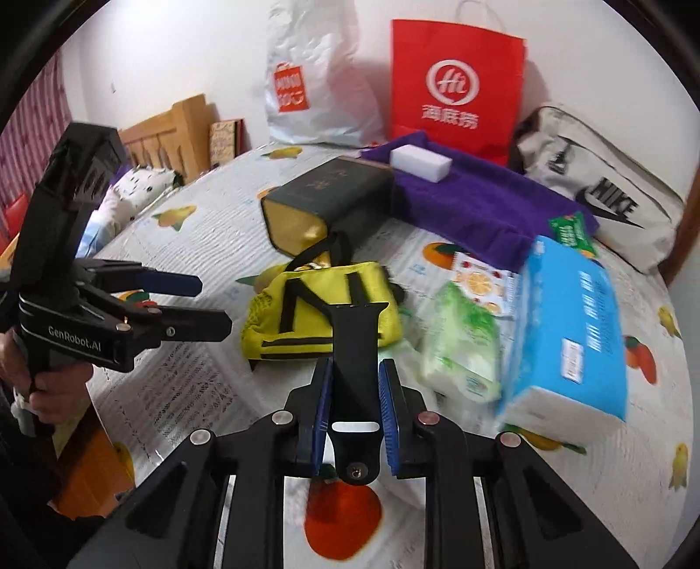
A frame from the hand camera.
**Tell me how far into the scene the surface at [283, 89] sits, measured from the camera.**
38.0 cm

**quick q: the surface at [286, 464] under 3 cm from the cam?**
no

**Depth to the counter at [183, 385], please.**
16.6 cm

**Is the surface at [445, 214] at less than 60 cm from the camera?**
yes

**camera to the surface at [158, 339] distance pls**
10.6 cm

**Quick one: depth of the surface at [383, 354]?**
16.4 cm

**distance camera the surface at [244, 215]**
31.4 cm

